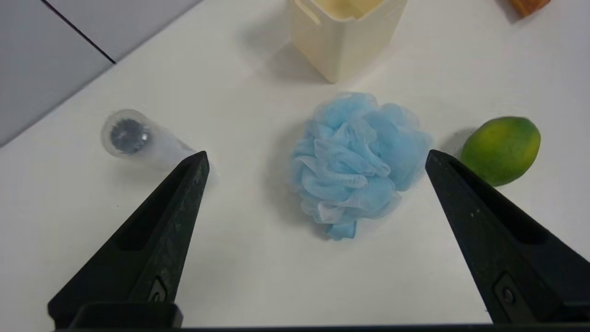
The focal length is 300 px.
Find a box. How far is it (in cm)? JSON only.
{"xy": [343, 41], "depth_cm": 29.8}
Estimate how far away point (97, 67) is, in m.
0.403
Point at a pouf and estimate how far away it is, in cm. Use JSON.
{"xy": [359, 162], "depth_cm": 25.8}
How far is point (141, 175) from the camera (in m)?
0.380
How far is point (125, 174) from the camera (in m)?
0.382
